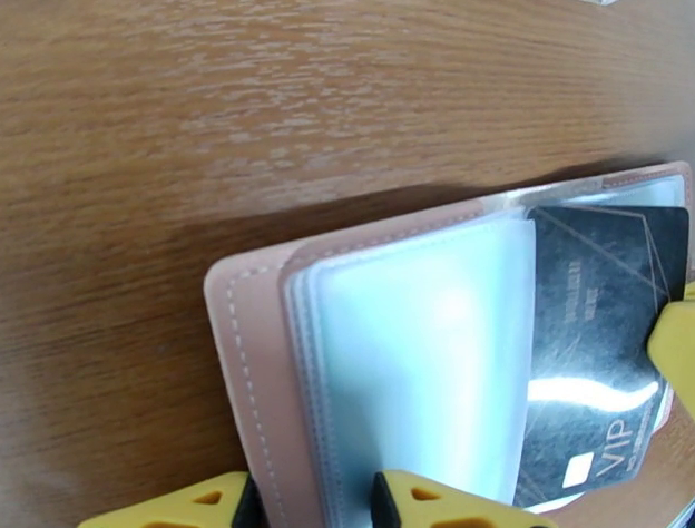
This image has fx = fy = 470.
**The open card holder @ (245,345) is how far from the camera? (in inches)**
2.9in.

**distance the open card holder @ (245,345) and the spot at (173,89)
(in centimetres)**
4.4cm.

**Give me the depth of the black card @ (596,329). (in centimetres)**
10.1cm.

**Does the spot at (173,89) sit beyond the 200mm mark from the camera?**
No.

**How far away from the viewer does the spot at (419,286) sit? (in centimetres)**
8.5cm.

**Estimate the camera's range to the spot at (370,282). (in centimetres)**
8.1cm.

